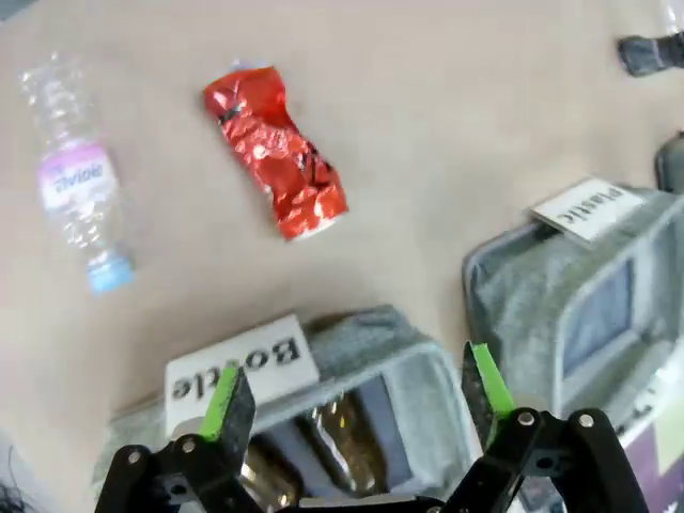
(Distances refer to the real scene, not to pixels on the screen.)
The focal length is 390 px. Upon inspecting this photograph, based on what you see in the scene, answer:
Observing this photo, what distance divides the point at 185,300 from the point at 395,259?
0.172 metres

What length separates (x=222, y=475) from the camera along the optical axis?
8.5 centimetres

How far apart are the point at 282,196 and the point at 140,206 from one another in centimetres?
11.1

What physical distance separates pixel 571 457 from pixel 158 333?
0.283 m

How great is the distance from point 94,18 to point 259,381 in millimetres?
309

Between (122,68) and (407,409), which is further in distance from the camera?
(407,409)

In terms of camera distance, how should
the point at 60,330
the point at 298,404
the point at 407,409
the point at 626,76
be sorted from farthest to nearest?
the point at 626,76
the point at 407,409
the point at 60,330
the point at 298,404

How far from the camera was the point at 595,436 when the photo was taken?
0.244 ft

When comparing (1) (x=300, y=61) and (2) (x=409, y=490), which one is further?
(2) (x=409, y=490)

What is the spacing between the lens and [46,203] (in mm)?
198

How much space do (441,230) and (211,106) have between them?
0.693 ft

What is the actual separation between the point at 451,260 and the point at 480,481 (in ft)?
0.912

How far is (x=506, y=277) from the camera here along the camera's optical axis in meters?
0.300

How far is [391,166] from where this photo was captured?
0.307 metres

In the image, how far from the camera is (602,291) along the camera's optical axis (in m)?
0.389

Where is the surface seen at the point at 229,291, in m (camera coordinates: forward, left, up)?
(0.287, 0.086, -0.022)

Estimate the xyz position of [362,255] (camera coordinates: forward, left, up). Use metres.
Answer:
(0.311, -0.017, 0.005)

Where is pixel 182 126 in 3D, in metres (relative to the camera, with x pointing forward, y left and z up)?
(0.258, 0.118, 0.100)

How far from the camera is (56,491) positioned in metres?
0.263

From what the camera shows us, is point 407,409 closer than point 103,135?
No

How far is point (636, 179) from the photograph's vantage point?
0.399 metres

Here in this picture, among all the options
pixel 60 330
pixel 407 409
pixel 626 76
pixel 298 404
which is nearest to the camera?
pixel 298 404

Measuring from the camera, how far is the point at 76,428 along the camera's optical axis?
10.42 inches
